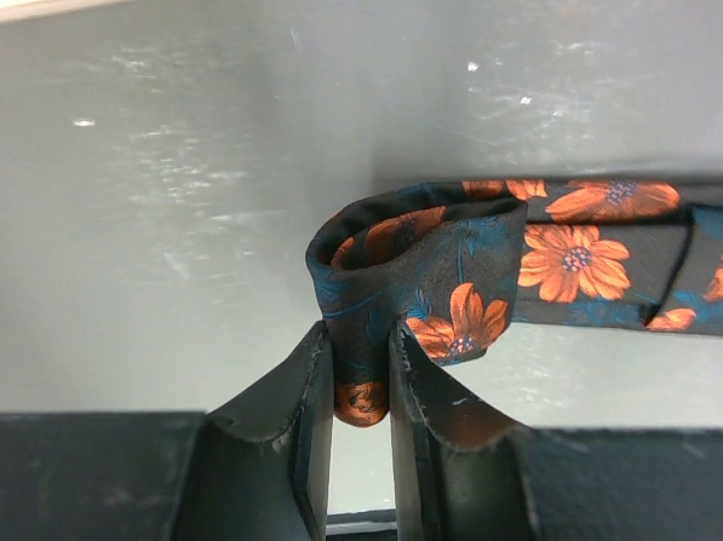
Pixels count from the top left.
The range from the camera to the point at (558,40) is 146 mm.
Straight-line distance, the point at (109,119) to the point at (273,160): 56 mm.
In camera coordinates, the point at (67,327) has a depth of 199 mm.
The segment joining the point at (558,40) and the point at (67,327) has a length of 217 mm.
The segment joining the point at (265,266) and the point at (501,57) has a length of 111 mm.
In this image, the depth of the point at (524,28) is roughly 144 mm.
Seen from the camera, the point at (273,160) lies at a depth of 164 mm.
